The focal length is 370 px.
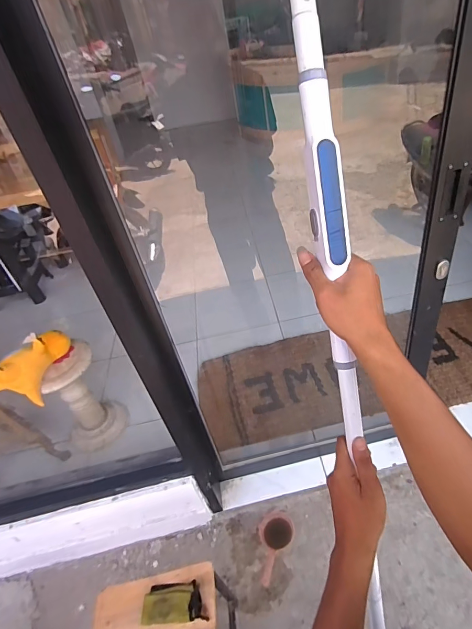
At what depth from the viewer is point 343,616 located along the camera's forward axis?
0.38 m

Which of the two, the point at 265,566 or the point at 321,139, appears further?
the point at 265,566

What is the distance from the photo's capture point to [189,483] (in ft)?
4.17

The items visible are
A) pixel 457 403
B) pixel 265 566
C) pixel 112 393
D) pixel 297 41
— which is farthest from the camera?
pixel 112 393

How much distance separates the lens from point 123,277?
0.87 m

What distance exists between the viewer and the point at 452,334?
1.81 m

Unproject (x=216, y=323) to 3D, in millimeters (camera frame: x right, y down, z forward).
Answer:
(-94, 42, 2100)

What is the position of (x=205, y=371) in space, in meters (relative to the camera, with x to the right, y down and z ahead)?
(-0.135, 0.271, 1.861)

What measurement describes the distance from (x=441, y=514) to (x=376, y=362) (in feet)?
0.53

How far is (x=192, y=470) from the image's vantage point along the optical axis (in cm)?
126.1

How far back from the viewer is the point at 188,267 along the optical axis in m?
2.85

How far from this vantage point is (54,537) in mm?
1387

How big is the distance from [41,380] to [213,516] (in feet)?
2.73

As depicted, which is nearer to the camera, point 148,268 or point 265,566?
point 265,566

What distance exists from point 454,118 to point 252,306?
1481 millimetres

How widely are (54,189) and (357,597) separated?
712 mm

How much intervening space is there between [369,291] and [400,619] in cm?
132.6

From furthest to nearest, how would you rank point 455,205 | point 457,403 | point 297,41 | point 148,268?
point 148,268 > point 457,403 > point 455,205 > point 297,41

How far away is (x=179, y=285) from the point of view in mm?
2610

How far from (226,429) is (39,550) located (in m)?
0.75

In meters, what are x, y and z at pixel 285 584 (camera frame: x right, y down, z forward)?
(0.182, 0.934, 1.328)

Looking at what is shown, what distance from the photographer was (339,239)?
1.265 ft

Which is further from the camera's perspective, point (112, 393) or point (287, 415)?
point (112, 393)
